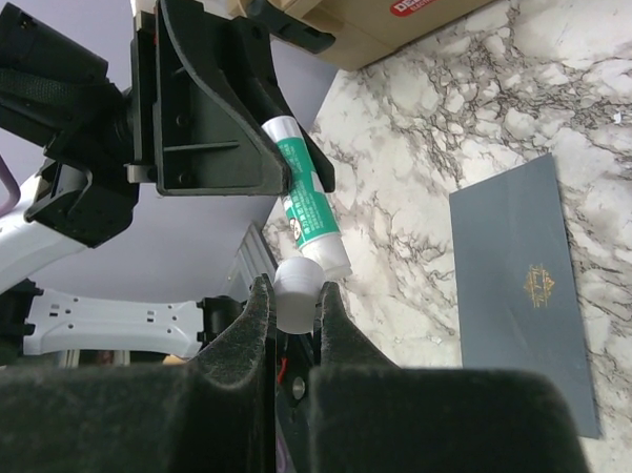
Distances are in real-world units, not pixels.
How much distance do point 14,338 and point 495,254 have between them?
1.641 ft

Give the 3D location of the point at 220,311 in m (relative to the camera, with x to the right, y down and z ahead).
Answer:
(-0.131, 0.103, 0.568)

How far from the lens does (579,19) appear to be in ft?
1.152

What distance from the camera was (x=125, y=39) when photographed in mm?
609

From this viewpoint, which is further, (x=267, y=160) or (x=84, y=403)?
(x=267, y=160)

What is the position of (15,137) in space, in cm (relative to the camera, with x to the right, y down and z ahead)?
(-45.3, -15.0, 62.0)

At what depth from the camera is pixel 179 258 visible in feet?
2.786

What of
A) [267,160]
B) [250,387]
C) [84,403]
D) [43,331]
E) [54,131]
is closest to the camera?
[84,403]

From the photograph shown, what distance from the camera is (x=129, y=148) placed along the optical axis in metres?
0.280

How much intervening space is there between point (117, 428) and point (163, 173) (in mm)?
196

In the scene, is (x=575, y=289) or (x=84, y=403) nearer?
(x=84, y=403)

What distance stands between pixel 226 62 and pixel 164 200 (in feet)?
1.955

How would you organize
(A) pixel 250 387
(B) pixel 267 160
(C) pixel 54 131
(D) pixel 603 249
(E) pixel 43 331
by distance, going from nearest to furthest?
(A) pixel 250 387
(B) pixel 267 160
(C) pixel 54 131
(D) pixel 603 249
(E) pixel 43 331

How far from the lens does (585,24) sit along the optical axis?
34.6cm

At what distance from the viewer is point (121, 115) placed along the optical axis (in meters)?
0.267

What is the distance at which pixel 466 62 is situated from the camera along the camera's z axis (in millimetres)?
452

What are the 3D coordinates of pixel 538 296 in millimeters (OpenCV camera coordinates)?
(181, 49, 330)

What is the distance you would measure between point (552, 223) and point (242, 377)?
1.110 ft

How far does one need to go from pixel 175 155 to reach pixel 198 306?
0.384 metres

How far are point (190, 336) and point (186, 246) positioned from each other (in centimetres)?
34.4

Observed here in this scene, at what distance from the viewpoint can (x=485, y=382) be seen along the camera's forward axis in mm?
32

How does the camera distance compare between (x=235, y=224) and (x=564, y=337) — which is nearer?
(x=564, y=337)

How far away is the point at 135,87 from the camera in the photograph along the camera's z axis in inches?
8.71
